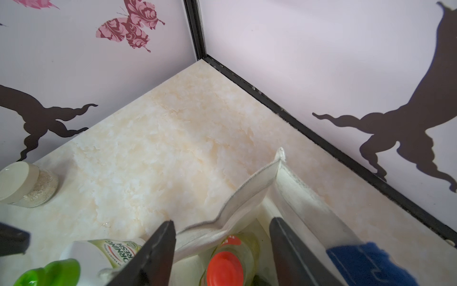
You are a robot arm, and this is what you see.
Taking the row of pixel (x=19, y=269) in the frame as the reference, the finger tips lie above it.
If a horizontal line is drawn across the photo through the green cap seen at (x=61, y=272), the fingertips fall above it.
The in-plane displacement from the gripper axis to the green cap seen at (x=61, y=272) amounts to 15.1 centimeters to the left and 8.4 centimeters down.
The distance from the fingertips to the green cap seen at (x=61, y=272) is 17.4 centimeters.
